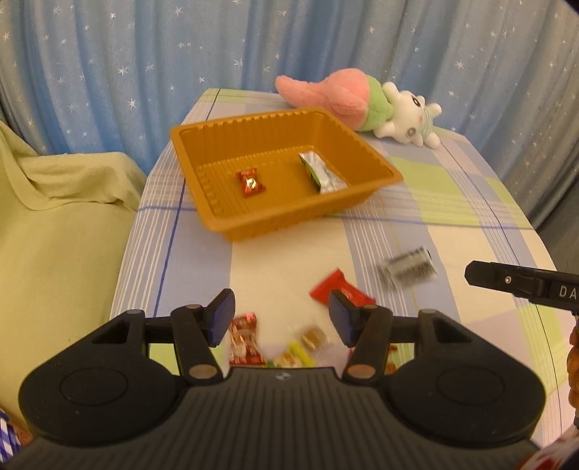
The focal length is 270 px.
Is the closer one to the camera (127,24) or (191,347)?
(191,347)

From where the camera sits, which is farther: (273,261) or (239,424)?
(273,261)

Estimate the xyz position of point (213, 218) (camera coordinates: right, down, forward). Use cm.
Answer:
(-6.7, -1.0, 25.1)

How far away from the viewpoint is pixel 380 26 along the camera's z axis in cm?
49.5

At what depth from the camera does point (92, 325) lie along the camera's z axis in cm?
52.0

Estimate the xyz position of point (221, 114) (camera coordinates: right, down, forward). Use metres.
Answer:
(-0.131, -0.244, 0.528)

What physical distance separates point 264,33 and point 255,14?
6.2 cm

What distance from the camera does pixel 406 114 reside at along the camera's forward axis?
0.50 m

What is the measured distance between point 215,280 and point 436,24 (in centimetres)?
87.6

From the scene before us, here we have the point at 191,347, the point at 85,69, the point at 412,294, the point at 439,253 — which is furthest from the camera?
the point at 85,69

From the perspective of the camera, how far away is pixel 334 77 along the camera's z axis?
1.600ft

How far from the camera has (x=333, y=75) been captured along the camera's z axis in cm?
49.6

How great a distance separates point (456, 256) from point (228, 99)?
582mm

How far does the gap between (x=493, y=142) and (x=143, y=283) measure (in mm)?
1208

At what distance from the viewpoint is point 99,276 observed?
60.7 cm

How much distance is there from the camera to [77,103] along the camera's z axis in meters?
0.65

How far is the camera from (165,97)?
68.8cm

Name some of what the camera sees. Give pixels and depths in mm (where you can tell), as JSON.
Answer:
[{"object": "silver-green sachet", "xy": [320, 172], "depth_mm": 390}, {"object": "plush toy", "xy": [362, 105], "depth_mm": 438}, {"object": "small brown sweet", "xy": [314, 336], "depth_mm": 251}, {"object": "orange tray", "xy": [290, 217]}, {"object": "blurred silver packet", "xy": [407, 268], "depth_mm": 309}, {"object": "red-and-white wrapper", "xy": [244, 340], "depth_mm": 236}]
